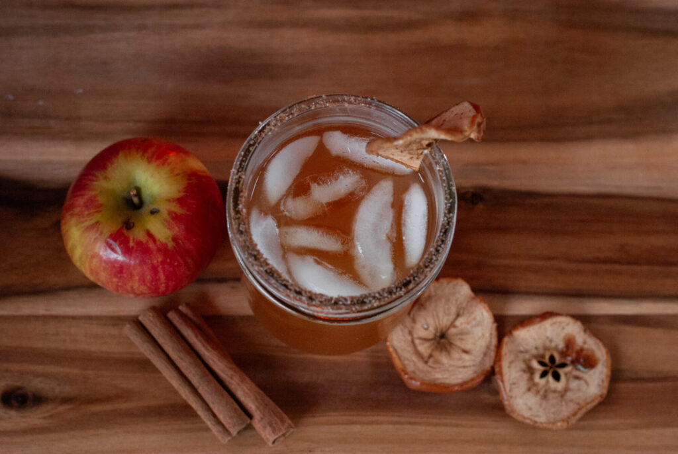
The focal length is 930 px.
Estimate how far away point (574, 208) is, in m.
0.475
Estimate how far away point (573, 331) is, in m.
0.458
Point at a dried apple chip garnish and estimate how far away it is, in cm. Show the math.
Location: (551, 370)
Opposite edges: (501, 396), (602, 345)
Span in pixels = sqrt((602 - 501)^2 + (396 - 345)^2) = 113 px
Physical span: about 5.6 cm
Depth = focal length * physical span / span in pixels = 930 * 5.6 / 113 = 46.1 cm
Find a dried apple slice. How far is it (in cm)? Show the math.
Location: (430, 135)
Opposite edges: (369, 153), (483, 116)
Span in pixels = sqrt((483 - 369)^2 + (153 - 116)^2) = 120 px
Physical span: about 4.4 cm
Depth = focal length * physical span / span in pixels = 930 * 4.4 / 120 = 34.1 cm
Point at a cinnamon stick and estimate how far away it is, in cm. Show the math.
Location: (232, 375)
Opposite edges: (175, 309), (284, 437)
Span in pixels = sqrt((284 - 175)^2 + (437 - 309)^2) = 168 px
Physical span: about 8.0 cm
Depth = focal length * physical span / span in pixels = 930 * 8.0 / 168 = 44.3 cm
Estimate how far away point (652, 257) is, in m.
0.478
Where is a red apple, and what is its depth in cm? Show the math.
Location: (142, 218)
Opposite edges: (63, 243), (220, 193)
Span in pixels = sqrt((220 - 63)^2 + (243 - 193)^2) = 165 px
Physical span: about 7.4 cm
Depth = focal length * physical span / span in pixels = 930 * 7.4 / 165 = 41.7 cm
